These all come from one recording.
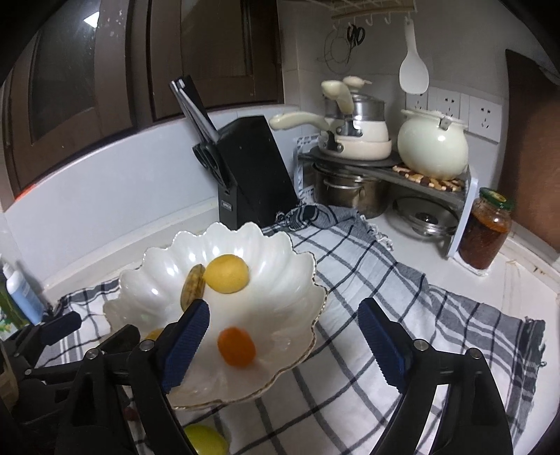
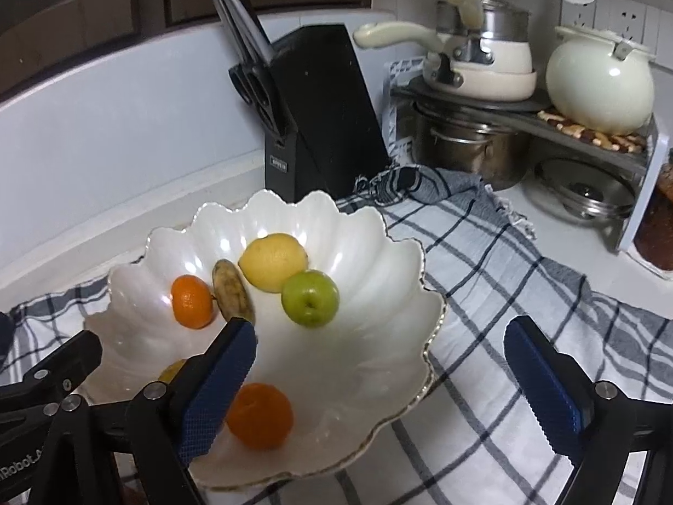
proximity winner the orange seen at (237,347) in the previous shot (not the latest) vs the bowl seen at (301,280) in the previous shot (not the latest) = the orange
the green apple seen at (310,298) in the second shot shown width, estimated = 48 mm
